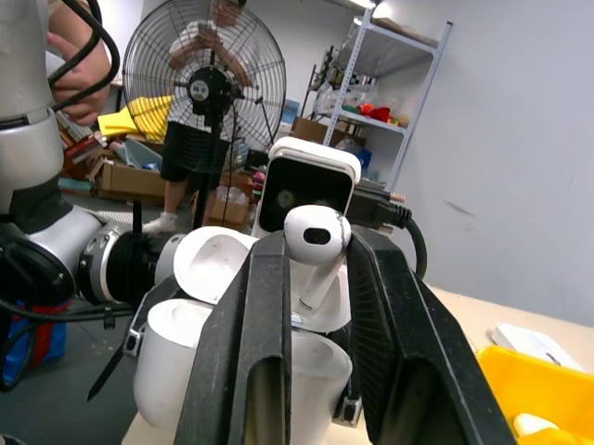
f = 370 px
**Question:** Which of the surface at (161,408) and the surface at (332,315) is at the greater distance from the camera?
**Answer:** surface at (332,315)

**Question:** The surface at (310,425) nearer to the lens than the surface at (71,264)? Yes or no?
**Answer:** Yes

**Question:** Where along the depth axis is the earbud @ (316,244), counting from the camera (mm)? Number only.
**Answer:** 97

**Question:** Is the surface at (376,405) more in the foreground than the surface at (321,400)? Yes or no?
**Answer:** Yes

